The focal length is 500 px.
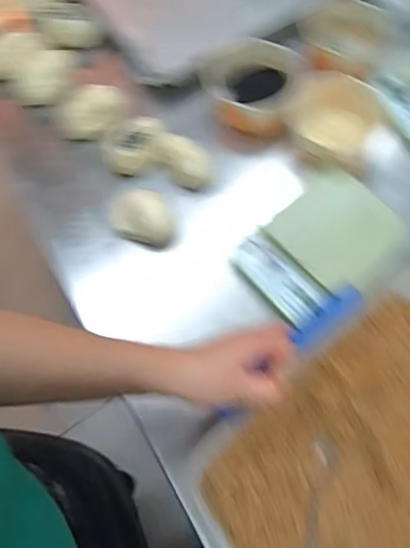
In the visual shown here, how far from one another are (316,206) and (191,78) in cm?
28.3

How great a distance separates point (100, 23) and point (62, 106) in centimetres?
16.9

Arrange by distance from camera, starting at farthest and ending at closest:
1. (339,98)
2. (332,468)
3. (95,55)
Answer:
(95,55) → (339,98) → (332,468)

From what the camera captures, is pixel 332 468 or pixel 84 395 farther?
pixel 332 468

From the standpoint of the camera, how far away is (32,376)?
441mm

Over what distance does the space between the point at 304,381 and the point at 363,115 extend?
0.39 meters

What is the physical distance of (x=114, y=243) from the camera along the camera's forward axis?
0.67m

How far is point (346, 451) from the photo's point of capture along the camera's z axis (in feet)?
1.71

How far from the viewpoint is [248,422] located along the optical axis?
0.51 metres

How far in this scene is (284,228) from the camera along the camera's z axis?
67.9 centimetres

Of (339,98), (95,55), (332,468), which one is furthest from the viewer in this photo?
(95,55)

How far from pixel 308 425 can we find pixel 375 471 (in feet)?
0.24

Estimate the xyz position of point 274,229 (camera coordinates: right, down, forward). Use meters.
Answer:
(0.098, -0.064, 0.685)

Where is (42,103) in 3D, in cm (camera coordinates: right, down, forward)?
(-24.3, -26.1, 75.9)

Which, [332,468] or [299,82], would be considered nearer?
[332,468]

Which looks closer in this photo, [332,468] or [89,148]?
[332,468]

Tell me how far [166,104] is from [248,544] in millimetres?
564

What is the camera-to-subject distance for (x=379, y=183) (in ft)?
2.07

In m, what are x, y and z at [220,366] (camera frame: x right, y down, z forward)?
(0.017, 0.075, 0.464)

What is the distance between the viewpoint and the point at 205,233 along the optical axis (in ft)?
2.33

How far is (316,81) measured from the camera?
674mm

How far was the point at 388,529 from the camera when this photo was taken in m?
0.48

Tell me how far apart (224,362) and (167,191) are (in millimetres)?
304
